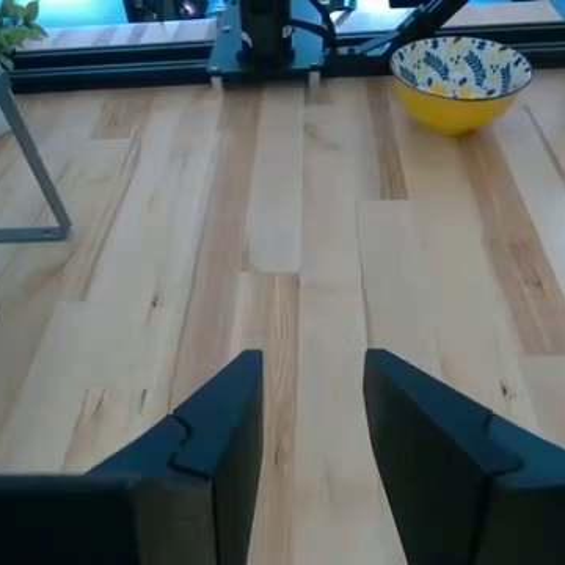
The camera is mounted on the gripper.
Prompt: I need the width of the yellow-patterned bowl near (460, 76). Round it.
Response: Just about 12 cm.

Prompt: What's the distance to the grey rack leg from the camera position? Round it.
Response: Somewhere near 42 cm.

